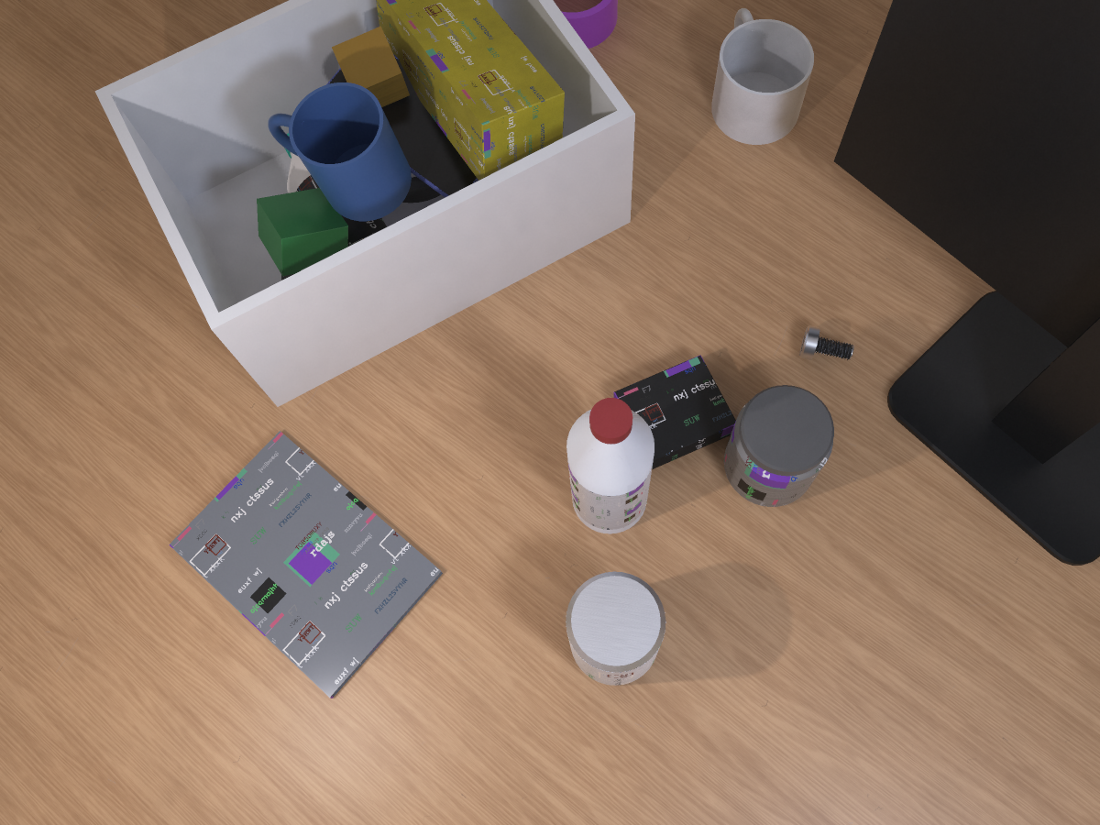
What distance is there between point (x=382, y=142) and point (x=676, y=178) in cm?
=> 32.7 cm
Report the depth value at the bottle at (x=610, y=466). Measure in cm.
=> 73.5 cm
If you measured straight from the bottle at (x=610, y=466) to the block at (x=300, y=229) with a ruler, what would you get in cm?
=> 34.4 cm
What's the camera's distance to the block at (x=300, y=229) in cm?
=> 86.1 cm
I want to know how far point (x=676, y=178) is from the camera. Measure in cm.
=> 100.6 cm
The bolt at (x=823, y=346) is how far from point (x=1051, y=167) in cm?
=> 27.6 cm
